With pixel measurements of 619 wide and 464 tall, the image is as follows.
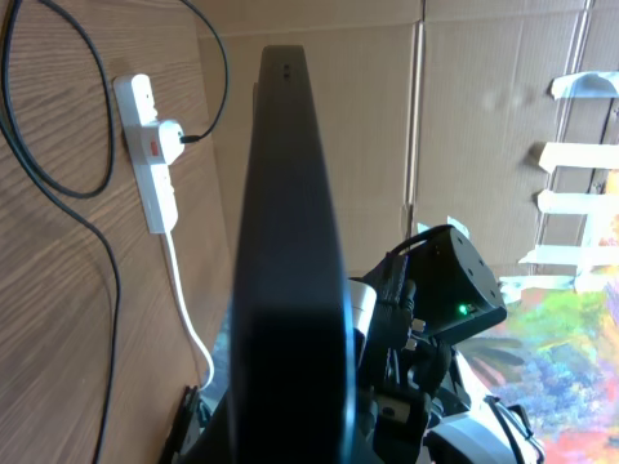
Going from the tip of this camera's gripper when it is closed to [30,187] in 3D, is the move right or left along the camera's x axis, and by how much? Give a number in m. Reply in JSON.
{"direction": "left", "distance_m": 0.226}

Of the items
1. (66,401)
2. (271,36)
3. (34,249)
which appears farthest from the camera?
(271,36)

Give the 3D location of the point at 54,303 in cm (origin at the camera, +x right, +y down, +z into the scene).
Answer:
(-22.6, 6.3, 35.9)

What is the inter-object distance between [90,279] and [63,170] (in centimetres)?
11.3

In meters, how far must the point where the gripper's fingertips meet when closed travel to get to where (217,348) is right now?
0.849

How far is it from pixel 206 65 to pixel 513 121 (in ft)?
2.155

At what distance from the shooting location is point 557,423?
1298 mm

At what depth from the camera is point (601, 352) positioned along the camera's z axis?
117.4cm

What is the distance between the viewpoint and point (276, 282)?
60 millimetres

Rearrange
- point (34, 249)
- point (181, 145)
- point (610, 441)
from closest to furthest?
point (34, 249) < point (181, 145) < point (610, 441)

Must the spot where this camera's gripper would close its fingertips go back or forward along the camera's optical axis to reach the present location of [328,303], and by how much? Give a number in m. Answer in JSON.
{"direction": "back", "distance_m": 0.037}

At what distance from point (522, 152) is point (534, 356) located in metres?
0.597

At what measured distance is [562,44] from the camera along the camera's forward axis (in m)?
0.841

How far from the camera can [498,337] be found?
1157 millimetres

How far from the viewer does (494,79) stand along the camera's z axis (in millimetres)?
870

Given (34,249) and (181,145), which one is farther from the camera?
(181,145)

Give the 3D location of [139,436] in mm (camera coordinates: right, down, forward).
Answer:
(-215, 258, 516)

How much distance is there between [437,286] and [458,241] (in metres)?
0.035

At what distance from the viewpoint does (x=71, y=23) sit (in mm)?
399

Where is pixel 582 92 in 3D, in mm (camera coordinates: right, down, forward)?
(557, -287, 879)

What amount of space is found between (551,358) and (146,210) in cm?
115.8

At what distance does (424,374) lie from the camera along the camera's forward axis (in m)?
0.300

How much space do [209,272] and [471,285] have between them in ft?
2.256

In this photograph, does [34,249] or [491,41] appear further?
[491,41]

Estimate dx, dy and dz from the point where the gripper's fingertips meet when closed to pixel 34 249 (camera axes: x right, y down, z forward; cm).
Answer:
(-22.3, -1.9, 24.1)

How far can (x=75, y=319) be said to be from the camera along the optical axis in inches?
15.31

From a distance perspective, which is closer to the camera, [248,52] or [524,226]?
[248,52]
